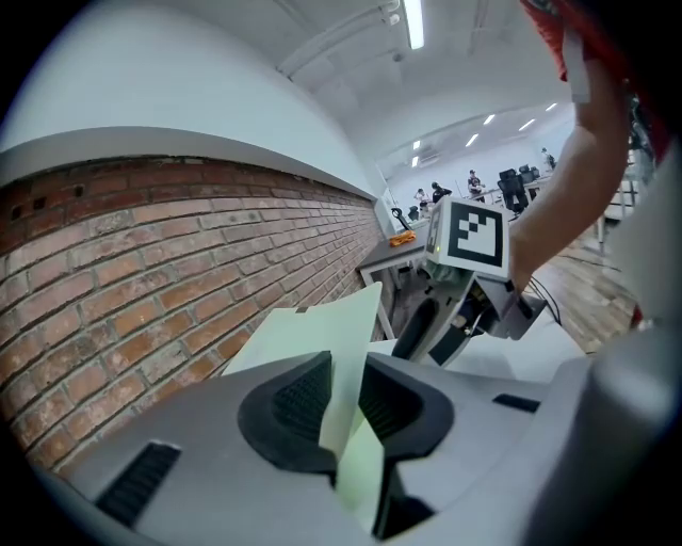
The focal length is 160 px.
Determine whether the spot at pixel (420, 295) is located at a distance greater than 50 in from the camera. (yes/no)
yes
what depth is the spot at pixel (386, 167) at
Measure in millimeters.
The camera is 5351 mm from the spot at pixel (386, 167).
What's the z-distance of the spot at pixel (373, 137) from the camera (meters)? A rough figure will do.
The depth is 2.23 m.
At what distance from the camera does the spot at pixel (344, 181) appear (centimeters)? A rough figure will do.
Somewhere near 123 cm.
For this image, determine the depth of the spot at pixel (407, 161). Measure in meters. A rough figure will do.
Close to 5.27 m.
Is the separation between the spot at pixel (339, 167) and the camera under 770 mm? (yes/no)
no
